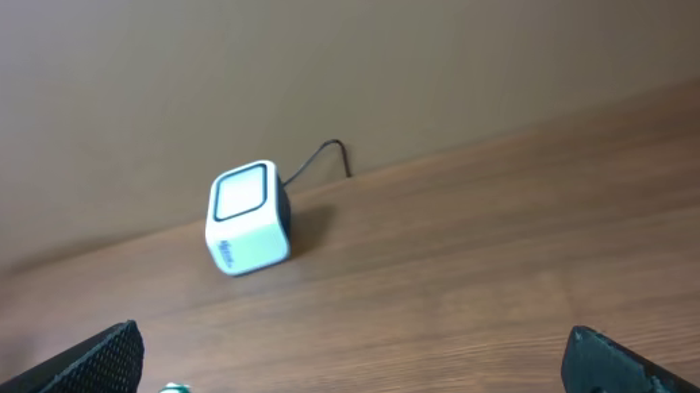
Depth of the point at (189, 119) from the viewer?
The depth of the point at (189, 119) is 62.9 cm.

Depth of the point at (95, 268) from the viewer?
The depth of the point at (95, 268) is 69.5 cm.

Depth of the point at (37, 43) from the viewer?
The depth of the point at (37, 43) is 59.1 cm.

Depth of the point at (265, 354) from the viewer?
The depth of the point at (265, 354) is 38.5 cm.

